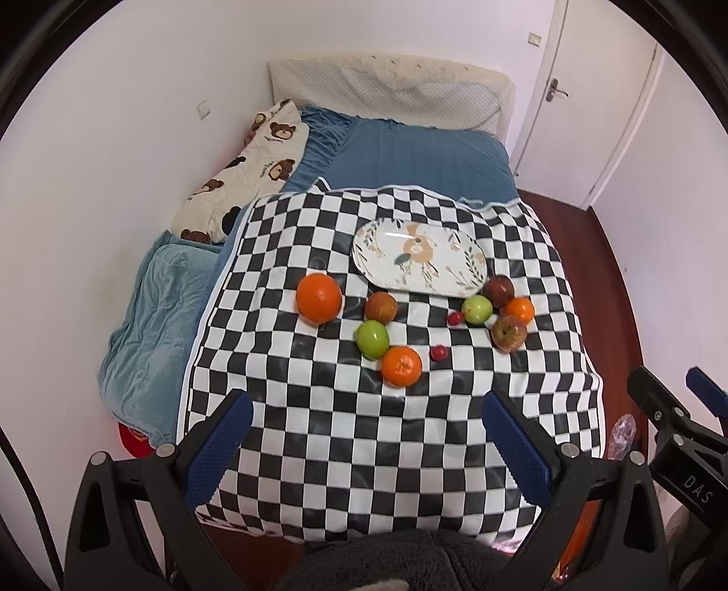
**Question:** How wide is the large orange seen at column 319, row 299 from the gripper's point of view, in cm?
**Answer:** 7.8cm wide.

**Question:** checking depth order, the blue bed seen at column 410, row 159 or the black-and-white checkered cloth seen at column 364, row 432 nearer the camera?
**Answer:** The closer one is the black-and-white checkered cloth.

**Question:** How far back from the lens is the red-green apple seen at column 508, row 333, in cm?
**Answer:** Roughly 43.0cm from the viewpoint.

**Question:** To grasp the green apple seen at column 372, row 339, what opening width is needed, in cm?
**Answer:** Just about 5.3cm.

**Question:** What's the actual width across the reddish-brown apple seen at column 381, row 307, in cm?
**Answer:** Around 5.5cm across.

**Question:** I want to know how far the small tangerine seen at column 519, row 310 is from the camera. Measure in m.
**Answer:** That's 0.467m.

